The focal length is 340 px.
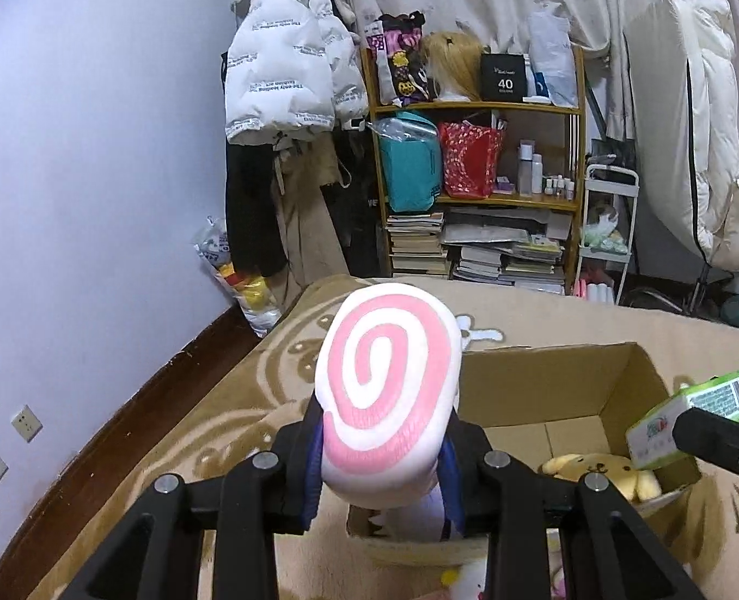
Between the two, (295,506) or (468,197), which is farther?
(468,197)

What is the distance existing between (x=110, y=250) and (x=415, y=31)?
3.806 ft

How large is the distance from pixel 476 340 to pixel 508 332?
0.055 meters

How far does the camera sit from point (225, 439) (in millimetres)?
341

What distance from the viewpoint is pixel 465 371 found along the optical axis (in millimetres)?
263

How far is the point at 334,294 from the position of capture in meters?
0.627

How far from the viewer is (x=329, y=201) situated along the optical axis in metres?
1.143

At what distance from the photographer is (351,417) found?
97 mm

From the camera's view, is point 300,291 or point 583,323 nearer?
point 583,323

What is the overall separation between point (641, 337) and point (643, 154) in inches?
30.08

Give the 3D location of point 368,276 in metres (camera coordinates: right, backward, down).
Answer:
(-0.004, -1.285, -0.091)

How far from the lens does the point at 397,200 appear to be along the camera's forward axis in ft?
3.531

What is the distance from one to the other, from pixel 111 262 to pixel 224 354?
0.598 m

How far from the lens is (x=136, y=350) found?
92.0cm

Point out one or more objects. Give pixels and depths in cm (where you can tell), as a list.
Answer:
- pink spiral (385, 396): 9.8 cm
- full bookshelf (476, 201): 102.8 cm
- open cardboard box (548, 380): 26.0 cm
- yellow plush (605, 467)

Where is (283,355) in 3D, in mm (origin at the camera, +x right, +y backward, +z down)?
(-127, -479, 81)

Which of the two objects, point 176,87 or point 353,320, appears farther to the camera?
point 176,87

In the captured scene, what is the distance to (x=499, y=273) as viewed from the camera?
1.139m
